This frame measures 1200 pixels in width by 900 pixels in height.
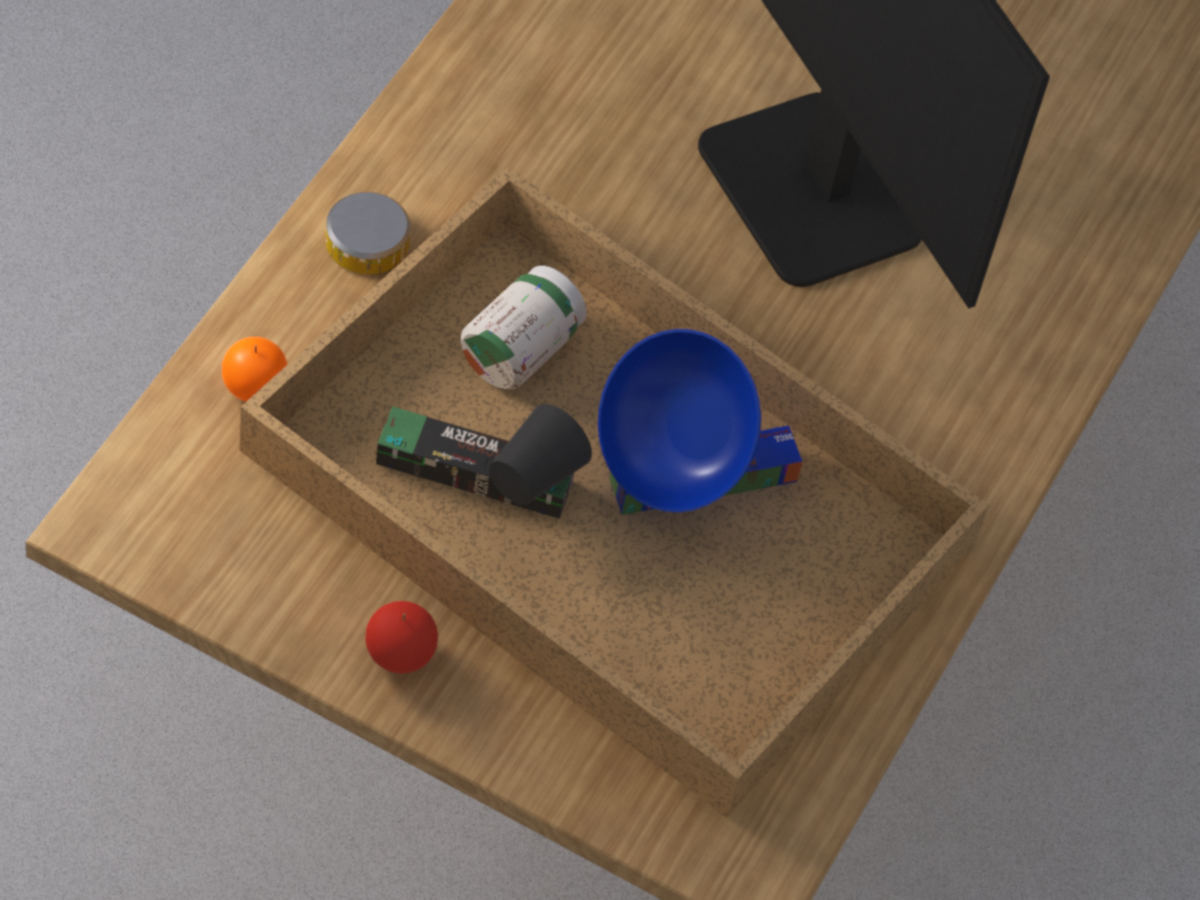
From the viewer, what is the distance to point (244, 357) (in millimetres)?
3367

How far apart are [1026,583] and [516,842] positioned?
28.62 inches

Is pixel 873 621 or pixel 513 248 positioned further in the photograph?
pixel 513 248

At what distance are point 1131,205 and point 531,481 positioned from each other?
78.8 centimetres

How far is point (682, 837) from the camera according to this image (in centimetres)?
319.0

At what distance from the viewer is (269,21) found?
460.3 cm

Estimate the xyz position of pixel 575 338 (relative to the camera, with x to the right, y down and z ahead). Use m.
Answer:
(-0.025, -0.112, 3.488)

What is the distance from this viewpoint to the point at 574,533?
335.9cm

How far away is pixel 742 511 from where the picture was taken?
339.3cm

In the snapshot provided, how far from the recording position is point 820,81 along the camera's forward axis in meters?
3.507

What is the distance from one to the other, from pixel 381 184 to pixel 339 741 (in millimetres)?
752

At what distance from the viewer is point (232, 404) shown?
3.405 metres

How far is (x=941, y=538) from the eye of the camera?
3.313 metres

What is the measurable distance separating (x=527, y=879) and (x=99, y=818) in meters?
0.487

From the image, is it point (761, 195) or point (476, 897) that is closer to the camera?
point (761, 195)

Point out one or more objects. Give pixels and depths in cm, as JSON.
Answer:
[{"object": "cup", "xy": [540, 455], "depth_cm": 328.0}, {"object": "can", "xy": [367, 233], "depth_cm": 349.5}]

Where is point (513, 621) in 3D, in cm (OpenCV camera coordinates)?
(-8.0, 15.9, 323.2)

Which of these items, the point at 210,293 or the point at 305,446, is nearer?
the point at 305,446
